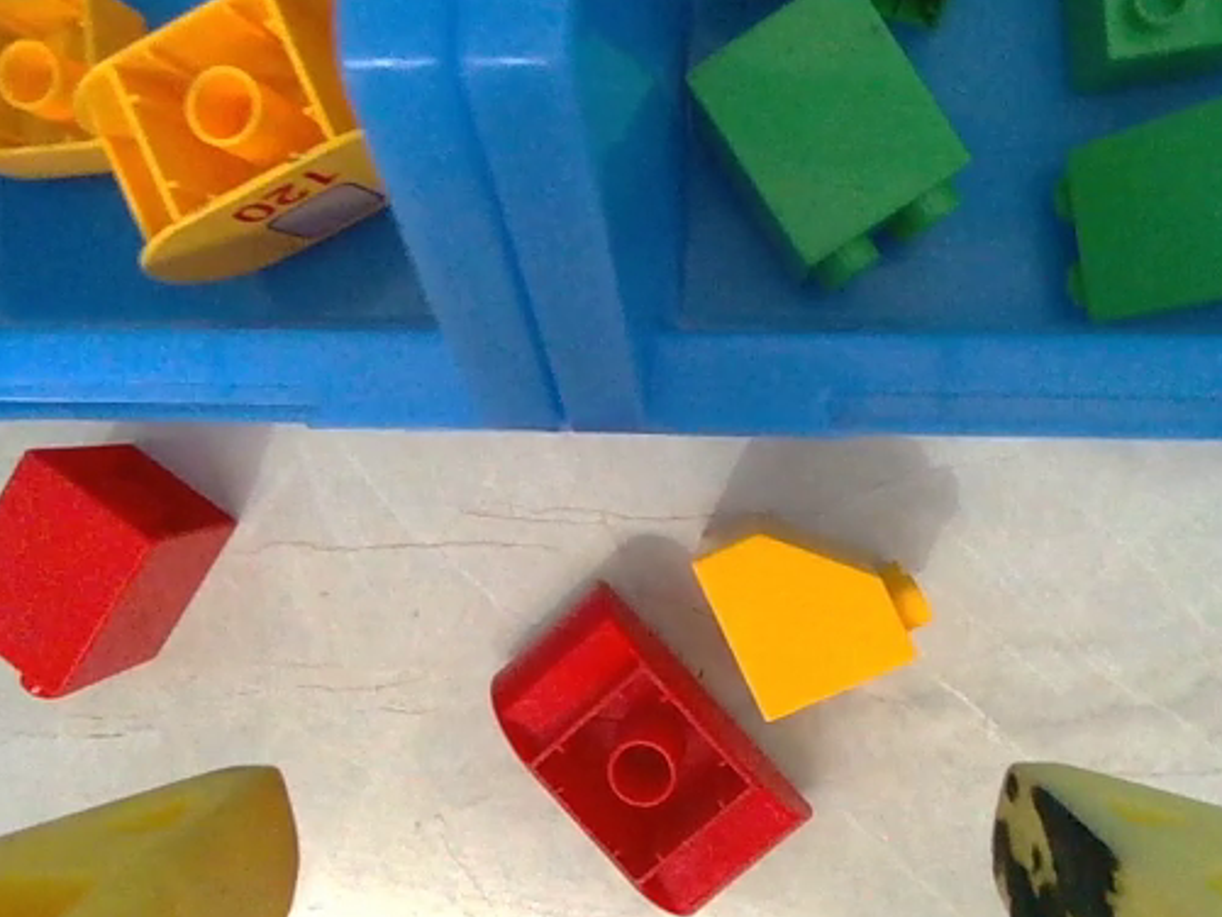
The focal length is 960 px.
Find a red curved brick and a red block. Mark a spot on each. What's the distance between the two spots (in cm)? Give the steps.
Red curved brick: at (647, 779), depth ≈ 18.3 cm
Red block: at (86, 567), depth ≈ 18.2 cm
Gap in the image plane ≈ 11.5 cm
Depth gap = 18.3 - 18.2 = 0.1 cm
Straight-line distance = √(gap in the image plane² + depth gap²) = √(11.5² + 0.1²) = 11.5 cm
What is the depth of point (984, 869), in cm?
19.5
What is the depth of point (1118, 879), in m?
0.07
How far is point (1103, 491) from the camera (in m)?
0.19
